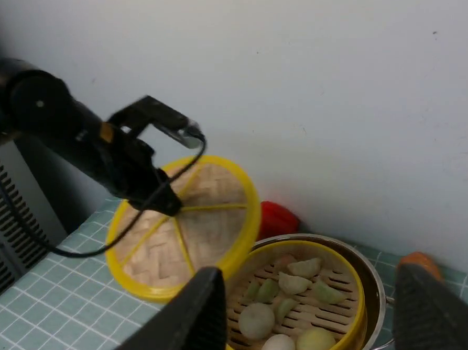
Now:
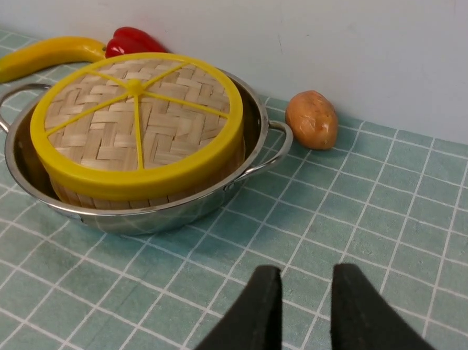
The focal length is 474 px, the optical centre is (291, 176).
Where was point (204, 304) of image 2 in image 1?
out of view
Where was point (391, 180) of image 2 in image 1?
out of view
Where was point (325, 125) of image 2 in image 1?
hidden
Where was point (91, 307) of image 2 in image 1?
out of view
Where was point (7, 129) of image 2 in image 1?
hidden
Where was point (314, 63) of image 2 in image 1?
[417, 230]
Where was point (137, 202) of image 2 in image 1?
out of view
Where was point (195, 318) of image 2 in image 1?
out of view
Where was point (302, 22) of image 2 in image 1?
[404, 202]
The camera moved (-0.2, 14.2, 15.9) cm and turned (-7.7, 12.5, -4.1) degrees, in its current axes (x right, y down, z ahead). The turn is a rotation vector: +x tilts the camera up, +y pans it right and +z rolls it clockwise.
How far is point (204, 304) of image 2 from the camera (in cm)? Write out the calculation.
In image 1: out of view, so can't triangulate
Estimated depth ≈ 45.7 cm
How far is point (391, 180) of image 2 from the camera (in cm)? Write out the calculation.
In image 1: out of view, so can't triangulate
Estimated depth ≈ 58.5 cm
